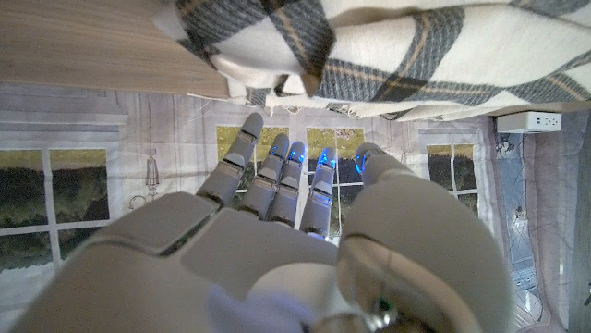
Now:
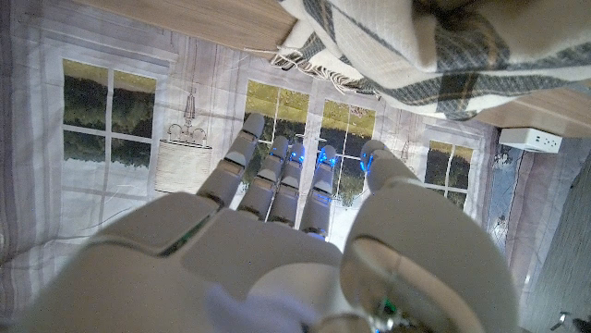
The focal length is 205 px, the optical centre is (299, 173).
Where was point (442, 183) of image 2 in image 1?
[450, 188]
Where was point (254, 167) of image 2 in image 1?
hidden
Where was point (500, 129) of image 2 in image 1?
[494, 117]
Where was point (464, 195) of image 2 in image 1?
[475, 195]
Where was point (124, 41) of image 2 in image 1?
[58, 113]
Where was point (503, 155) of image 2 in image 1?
[504, 143]
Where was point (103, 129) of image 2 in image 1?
[45, 222]
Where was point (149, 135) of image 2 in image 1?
[105, 216]
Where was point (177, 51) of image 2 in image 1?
[126, 111]
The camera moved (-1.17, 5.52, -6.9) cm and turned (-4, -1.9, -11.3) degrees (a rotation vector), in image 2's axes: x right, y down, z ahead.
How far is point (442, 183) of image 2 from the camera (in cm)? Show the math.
Match in image 1: (450, 188)
Lens distortion: small
Corrected for the turn = (450, 188) rotated by (4, 1.9, 11.3) degrees = (455, 204)
Shift in y = 204 − 183 = 21 px
Pixels from centre = 204 − 173 = 31 px
Depth = (focal length × move down − pixels from centre × move ahead) ÷ shift = (205 × 5.52 − 31 × (-6.9)) ÷ 21 = (1131.6 − (-213.9)) ÷ 21 = 1345.5 ÷ 21 = 64.1 cm
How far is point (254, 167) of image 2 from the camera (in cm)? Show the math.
Match in image 1: hidden, so can't triangulate
Depth ≈ 51.4 cm
